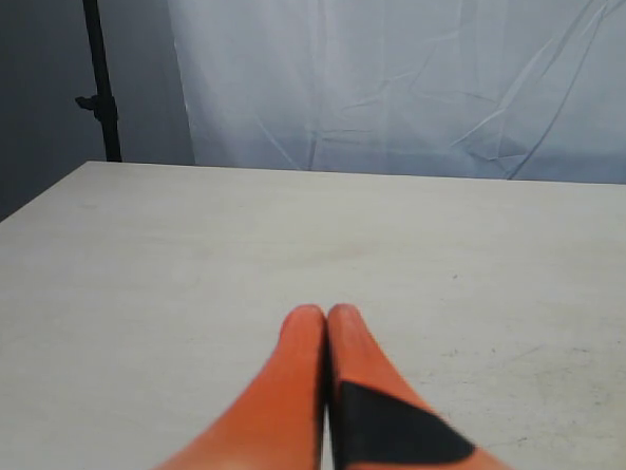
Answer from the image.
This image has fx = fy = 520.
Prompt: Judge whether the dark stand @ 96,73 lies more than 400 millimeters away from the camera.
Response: Yes

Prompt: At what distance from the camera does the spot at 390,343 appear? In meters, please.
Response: 0.405

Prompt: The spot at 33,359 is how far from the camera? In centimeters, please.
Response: 39.7

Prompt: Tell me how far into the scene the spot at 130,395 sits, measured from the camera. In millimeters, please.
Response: 366

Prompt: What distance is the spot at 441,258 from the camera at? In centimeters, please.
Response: 50.4

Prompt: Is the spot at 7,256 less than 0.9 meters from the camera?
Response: Yes

